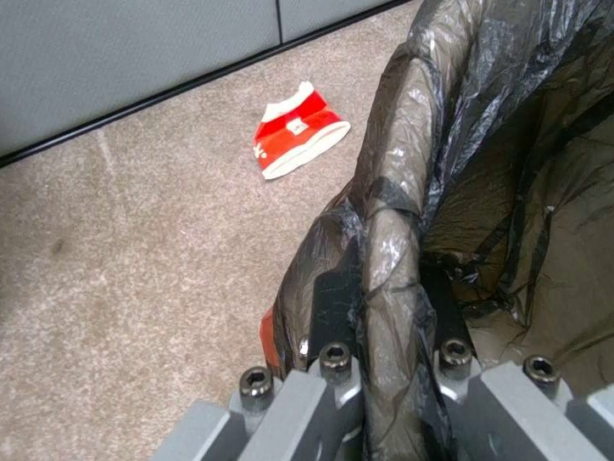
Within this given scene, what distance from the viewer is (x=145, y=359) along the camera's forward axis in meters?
0.535

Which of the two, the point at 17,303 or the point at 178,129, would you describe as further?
the point at 178,129

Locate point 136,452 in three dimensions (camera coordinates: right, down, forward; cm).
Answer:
(-18.6, 18.2, 47.5)

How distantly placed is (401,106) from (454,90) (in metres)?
0.021

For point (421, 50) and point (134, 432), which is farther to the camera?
point (134, 432)

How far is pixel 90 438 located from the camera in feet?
1.599

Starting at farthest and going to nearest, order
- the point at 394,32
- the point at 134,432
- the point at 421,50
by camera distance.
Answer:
the point at 394,32 → the point at 134,432 → the point at 421,50

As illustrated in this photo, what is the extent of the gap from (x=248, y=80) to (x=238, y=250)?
34.5 centimetres

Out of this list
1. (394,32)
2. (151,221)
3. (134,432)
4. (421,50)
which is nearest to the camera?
(421,50)

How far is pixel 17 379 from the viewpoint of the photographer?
0.532m

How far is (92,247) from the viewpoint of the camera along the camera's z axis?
0.640m

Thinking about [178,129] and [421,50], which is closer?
[421,50]

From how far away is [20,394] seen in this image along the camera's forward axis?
0.522 m

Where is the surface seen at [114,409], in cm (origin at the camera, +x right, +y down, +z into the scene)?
(-22.2, 15.6, 50.4)

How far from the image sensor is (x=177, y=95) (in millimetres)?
840

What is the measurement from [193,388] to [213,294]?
0.103 m

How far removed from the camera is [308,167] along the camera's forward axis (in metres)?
0.704

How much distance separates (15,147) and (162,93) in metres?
0.253

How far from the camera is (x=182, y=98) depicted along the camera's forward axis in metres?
0.835

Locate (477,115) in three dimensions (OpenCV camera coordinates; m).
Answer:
(0.061, -0.031, 0.144)

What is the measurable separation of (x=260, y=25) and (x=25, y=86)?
421mm

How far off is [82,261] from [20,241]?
0.111 meters

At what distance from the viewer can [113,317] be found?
572 millimetres
